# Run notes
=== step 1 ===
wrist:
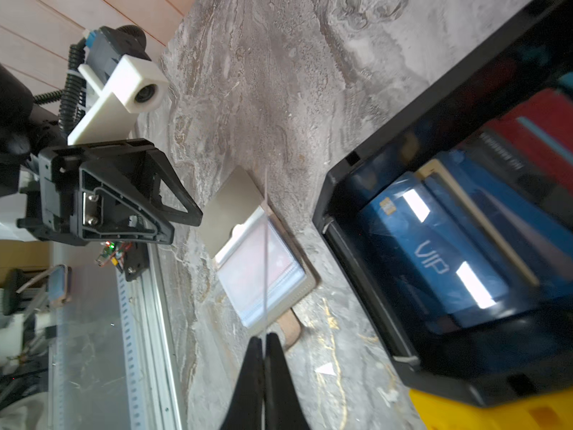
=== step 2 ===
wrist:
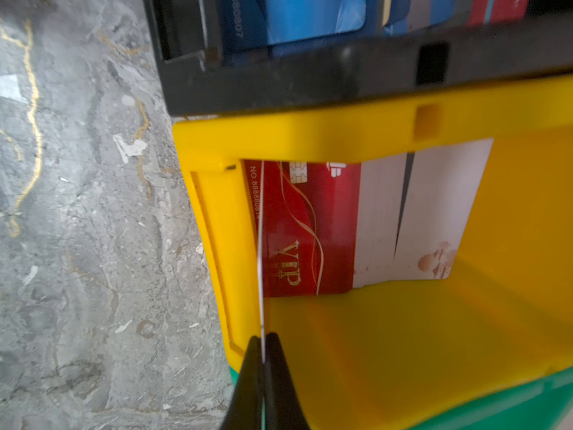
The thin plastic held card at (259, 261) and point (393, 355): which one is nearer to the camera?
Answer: The thin plastic held card at (259, 261).
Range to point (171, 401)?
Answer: 17.4 cm.
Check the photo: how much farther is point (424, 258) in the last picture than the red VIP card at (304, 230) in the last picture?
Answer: 2.5 cm.
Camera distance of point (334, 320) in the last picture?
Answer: 13.9 cm.
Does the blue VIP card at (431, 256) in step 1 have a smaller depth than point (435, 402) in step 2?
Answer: No.
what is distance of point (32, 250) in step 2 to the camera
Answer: 10.6 cm.
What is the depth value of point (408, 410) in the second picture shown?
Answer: 10.5 cm.
